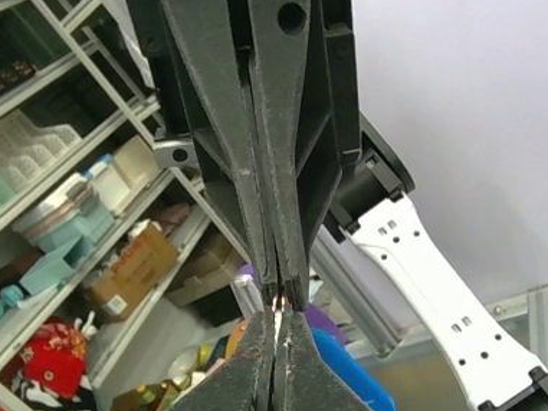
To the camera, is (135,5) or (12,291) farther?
(12,291)

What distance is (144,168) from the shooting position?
2688 millimetres

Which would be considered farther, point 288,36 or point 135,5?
point 135,5

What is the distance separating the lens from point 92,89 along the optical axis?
2.754 meters

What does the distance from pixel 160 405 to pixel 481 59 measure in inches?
72.31

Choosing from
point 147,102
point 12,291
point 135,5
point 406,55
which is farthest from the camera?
point 147,102

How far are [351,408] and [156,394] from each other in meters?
2.227

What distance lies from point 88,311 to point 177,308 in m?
0.792

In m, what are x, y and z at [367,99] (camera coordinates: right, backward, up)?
(0.107, -0.650, 0.120)

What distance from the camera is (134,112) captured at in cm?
258.9

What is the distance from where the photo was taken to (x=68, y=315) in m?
2.140

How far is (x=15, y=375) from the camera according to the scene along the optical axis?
74.64 inches

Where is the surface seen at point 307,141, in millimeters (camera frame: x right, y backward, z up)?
(11, -182, 20)

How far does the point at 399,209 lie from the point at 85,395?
1.719 metres

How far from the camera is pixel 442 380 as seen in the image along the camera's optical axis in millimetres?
689

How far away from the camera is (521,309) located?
27.49 inches

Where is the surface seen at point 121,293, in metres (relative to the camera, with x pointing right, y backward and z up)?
(-0.608, -2.270, -0.356)

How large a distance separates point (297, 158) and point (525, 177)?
0.539 m

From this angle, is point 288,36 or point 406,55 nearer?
point 288,36

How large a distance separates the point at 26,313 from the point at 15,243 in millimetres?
488

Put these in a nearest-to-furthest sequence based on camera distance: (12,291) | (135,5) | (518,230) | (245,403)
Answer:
(245,403)
(135,5)
(518,230)
(12,291)

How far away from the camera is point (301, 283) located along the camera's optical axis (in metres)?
0.151

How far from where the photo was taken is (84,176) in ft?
7.783
